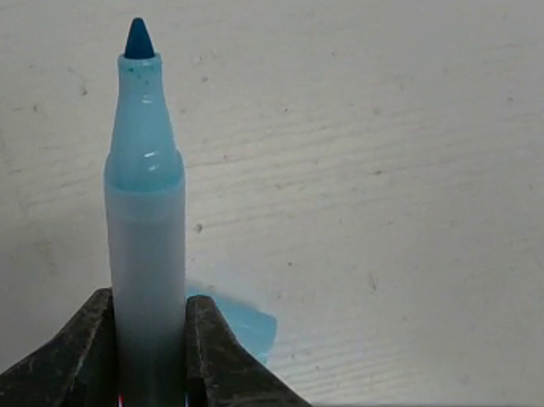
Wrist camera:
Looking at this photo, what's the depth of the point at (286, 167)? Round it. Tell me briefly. About 23 centimeters from the camera.
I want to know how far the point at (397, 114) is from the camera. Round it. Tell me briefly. Maybe 25 centimeters.
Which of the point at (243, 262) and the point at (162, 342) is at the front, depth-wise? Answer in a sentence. The point at (162, 342) is nearer the lens.
